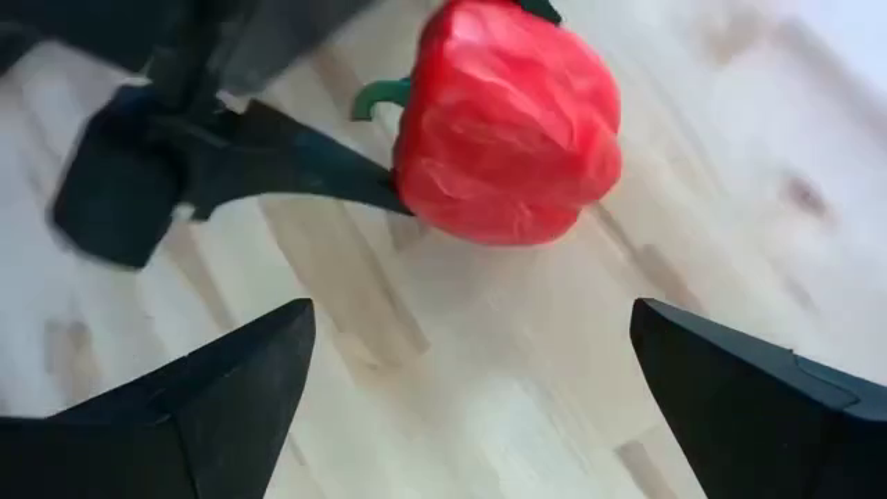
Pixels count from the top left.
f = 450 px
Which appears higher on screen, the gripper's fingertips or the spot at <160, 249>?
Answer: The spot at <160, 249>.
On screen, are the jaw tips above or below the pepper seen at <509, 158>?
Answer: Below.
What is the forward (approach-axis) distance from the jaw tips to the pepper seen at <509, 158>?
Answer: 41 mm.
